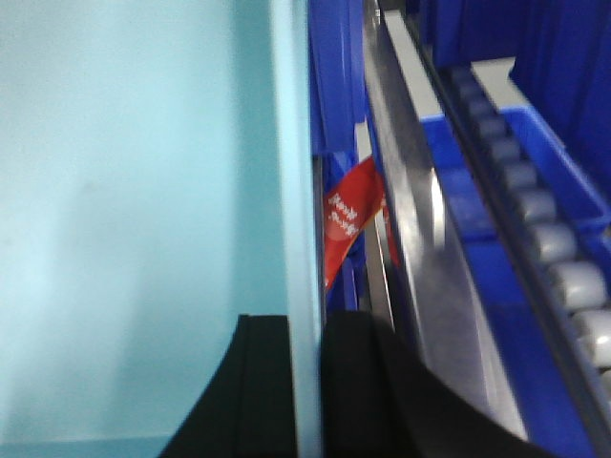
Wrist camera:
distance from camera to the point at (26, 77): 221mm.
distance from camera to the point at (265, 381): 86mm.
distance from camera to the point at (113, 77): 200mm.
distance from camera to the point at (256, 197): 219mm.
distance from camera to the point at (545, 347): 308mm.
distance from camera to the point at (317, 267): 120mm.
